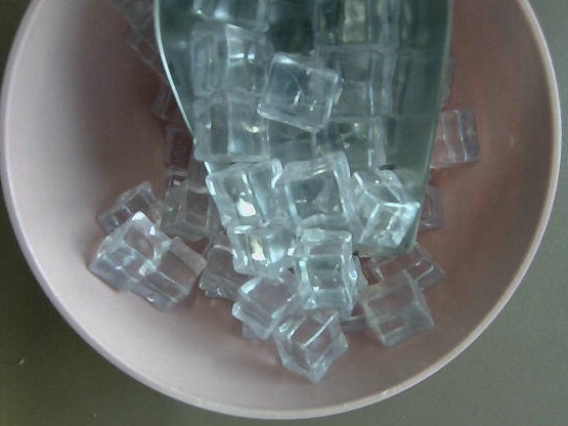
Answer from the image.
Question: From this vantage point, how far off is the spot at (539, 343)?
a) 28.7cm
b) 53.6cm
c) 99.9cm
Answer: a

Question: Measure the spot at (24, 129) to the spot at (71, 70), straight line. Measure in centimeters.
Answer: 3.2cm

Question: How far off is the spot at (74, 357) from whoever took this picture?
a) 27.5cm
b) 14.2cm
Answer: a

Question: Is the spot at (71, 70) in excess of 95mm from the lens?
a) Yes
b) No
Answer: a

